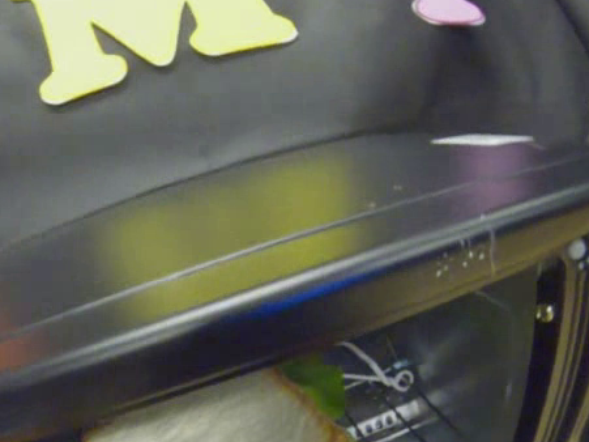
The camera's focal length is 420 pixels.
Operator: distance camera the spot at [461, 378]
Robot: approx. 158 millimetres
Operator: depth of the spot at [533, 86]
Robot: approx. 650 millimetres
Operator: How much distance separates the camera from the spot at [81, 119]?
Robot: approx. 438 millimetres
Operator: How far do you reckon the spot at [260, 115] is from the spot at [68, 365]?
Robot: approx. 480 millimetres
